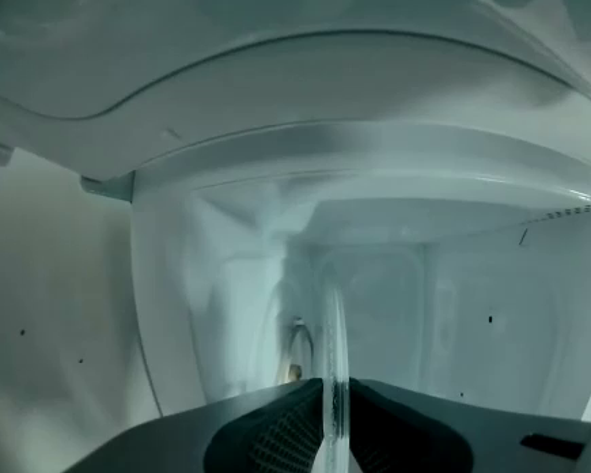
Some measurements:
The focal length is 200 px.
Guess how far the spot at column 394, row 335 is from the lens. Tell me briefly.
Roughly 9.7 inches.

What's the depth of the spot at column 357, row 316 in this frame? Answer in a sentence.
It's 10.3 inches away.

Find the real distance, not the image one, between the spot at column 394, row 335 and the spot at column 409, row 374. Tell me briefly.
2.8 inches

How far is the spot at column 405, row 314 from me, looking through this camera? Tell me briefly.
9.7 inches.

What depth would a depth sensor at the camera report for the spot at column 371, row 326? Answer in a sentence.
The spot at column 371, row 326 sits about 10.1 inches away.

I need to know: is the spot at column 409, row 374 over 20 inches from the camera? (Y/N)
N.

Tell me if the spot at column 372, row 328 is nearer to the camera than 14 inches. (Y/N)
Y.

